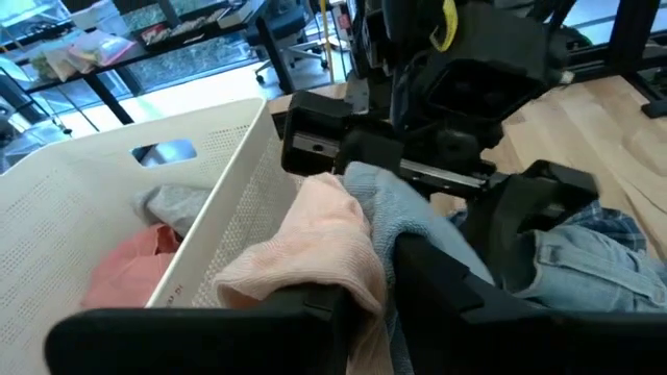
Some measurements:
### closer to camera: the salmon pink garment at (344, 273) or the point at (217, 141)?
the salmon pink garment at (344, 273)

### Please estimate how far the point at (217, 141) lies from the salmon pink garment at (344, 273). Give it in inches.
approx. 12.2 in

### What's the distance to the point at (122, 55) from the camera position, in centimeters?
approx. 212.8 cm

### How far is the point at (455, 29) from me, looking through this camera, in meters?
approx. 0.169 m

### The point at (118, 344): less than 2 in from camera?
yes

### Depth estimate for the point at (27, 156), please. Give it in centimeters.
approx. 36.8 cm

